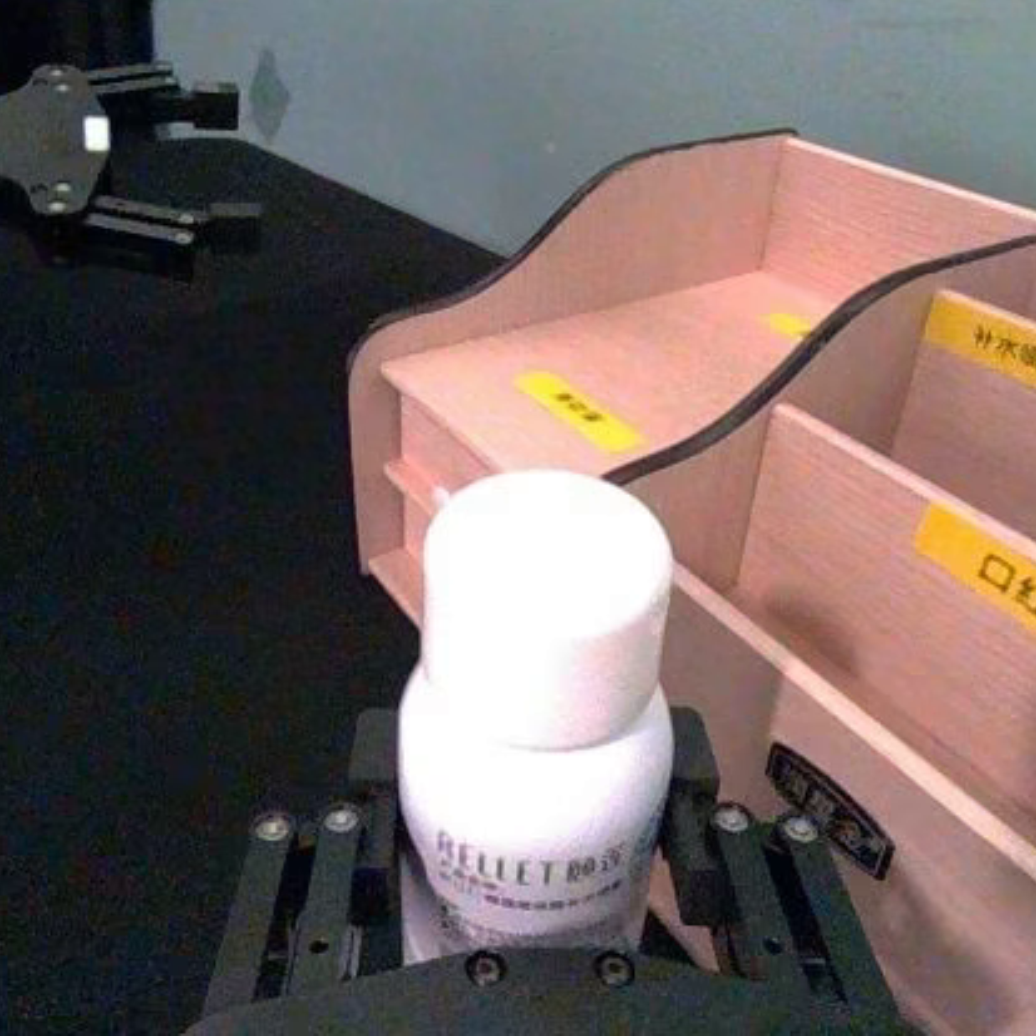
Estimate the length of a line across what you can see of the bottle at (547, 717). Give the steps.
Actual size ≈ 3.8 cm
Edges: (400, 717), (668, 717)
Size in the image = 668 − 400 = 268 px
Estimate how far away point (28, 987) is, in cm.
22.8
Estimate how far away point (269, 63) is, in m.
0.803
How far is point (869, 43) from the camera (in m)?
0.411
